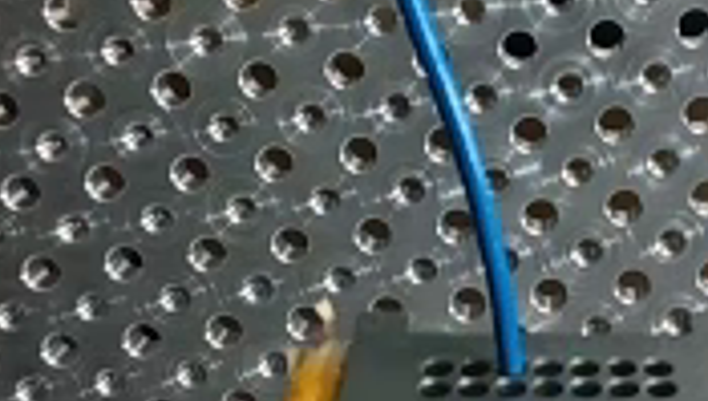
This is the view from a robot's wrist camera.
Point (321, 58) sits 0.281 meters from the camera.
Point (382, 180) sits 0.287 meters from the camera.
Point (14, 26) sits 0.289 meters from the camera.
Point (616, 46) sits 0.270 meters from the camera.
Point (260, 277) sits 0.301 meters from the camera.
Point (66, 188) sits 0.299 meters from the camera.
